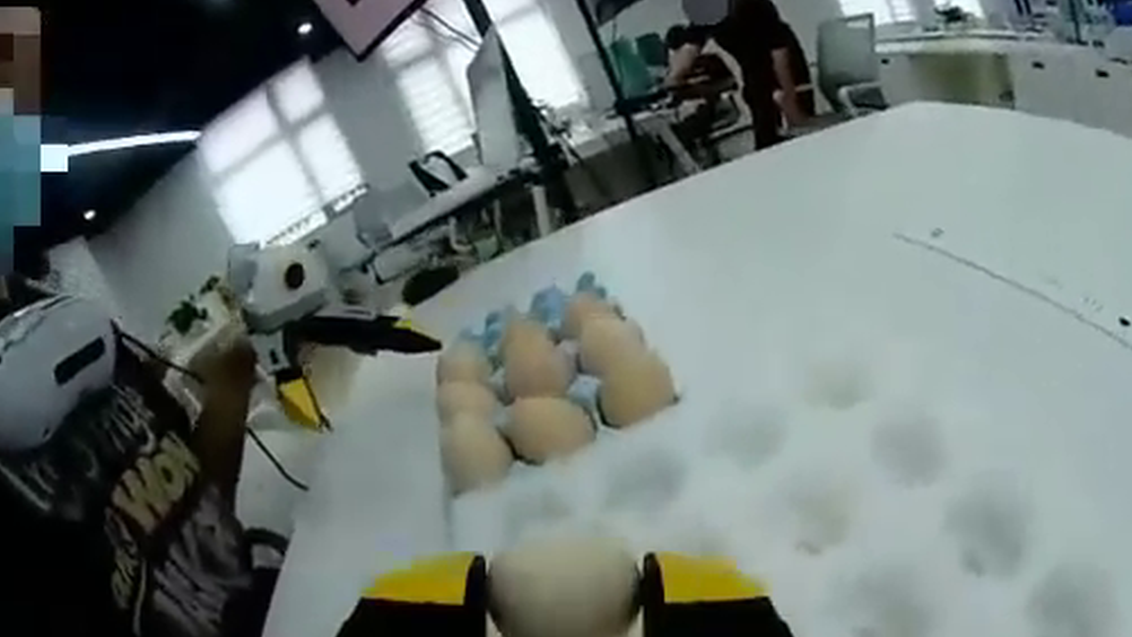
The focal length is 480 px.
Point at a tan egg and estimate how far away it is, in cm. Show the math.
Position in the image: (638, 389)
Opposite edges: (600, 405), (668, 371)
Apparent size = √((668 − 600)² + (405 − 371)²) = 76 px
Actual size ≈ 4.2 cm
Depth = focal length × actual size ÷ apparent size = 480 × 4.2 ÷ 76 = 26.5 cm
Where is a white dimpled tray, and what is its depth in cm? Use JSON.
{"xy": [920, 543], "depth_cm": 12.8}
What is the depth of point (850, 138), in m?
0.65
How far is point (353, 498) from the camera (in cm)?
32.8
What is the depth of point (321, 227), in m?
3.93
